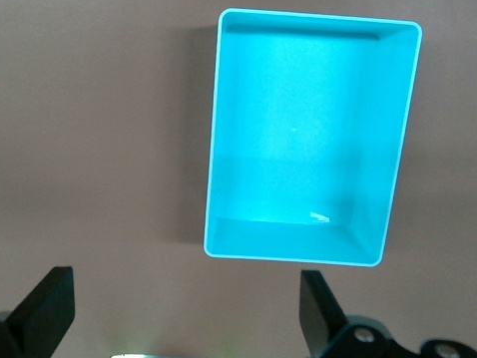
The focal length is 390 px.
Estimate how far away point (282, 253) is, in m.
0.532
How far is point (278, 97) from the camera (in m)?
0.565
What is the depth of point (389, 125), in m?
0.514
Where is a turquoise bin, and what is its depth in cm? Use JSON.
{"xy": [311, 89], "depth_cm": 56.1}
